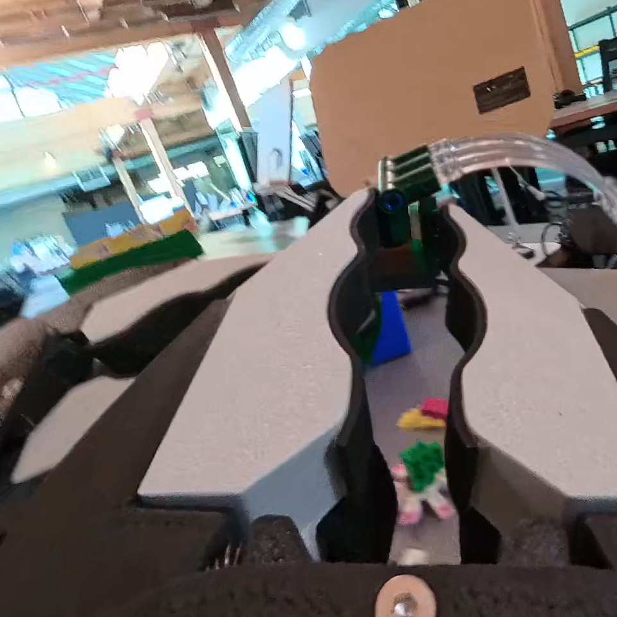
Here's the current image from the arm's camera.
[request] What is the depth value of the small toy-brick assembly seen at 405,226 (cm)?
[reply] Around 13.2 cm.
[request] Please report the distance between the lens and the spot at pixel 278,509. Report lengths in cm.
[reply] Around 7.1 cm.
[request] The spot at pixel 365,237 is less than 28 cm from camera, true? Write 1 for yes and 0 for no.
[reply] 1
